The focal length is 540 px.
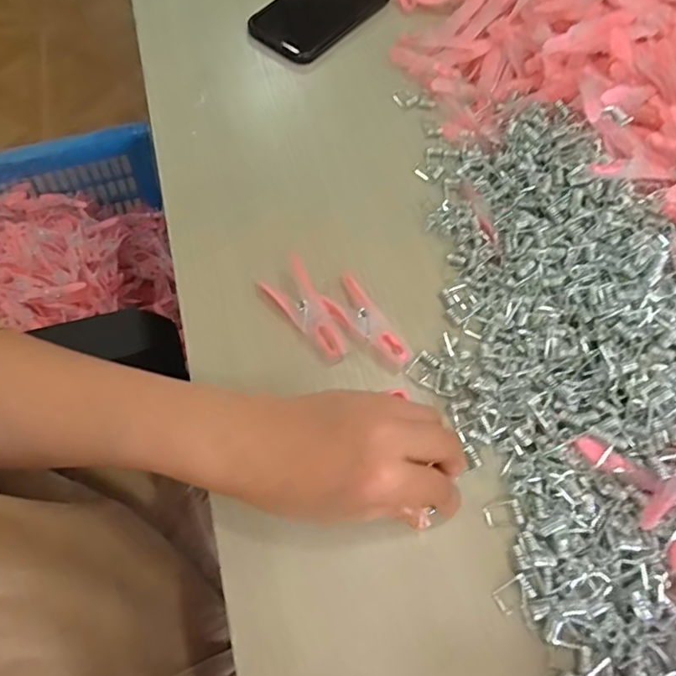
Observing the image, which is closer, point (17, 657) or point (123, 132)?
point (17, 657)

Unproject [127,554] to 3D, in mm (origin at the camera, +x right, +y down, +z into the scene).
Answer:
(-143, 147, 368)

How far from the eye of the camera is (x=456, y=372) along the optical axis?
14.59 inches

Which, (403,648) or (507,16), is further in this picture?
(507,16)

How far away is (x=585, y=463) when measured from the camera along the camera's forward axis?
0.342 m

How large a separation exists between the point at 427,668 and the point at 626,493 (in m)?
0.153

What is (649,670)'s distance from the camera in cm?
30.9

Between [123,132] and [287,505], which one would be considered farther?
[123,132]

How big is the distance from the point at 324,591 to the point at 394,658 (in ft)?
0.161

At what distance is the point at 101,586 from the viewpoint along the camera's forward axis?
12.67 inches

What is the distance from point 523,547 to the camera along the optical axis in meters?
0.326

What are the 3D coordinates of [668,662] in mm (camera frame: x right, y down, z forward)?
(175, 172, 311)

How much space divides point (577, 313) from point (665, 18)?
286mm

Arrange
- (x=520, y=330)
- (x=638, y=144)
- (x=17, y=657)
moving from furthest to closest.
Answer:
(x=638, y=144)
(x=520, y=330)
(x=17, y=657)

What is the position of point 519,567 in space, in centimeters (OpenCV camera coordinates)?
(10.2, 13.0, 32.4)

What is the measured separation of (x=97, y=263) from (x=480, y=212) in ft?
1.872

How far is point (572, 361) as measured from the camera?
0.373 meters

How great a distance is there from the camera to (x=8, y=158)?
771 millimetres

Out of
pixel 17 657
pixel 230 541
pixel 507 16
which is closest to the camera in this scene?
pixel 17 657

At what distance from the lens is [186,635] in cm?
38.0

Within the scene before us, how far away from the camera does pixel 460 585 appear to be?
1.057 feet

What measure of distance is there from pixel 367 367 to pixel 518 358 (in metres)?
0.103

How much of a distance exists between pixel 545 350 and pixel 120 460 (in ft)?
0.907
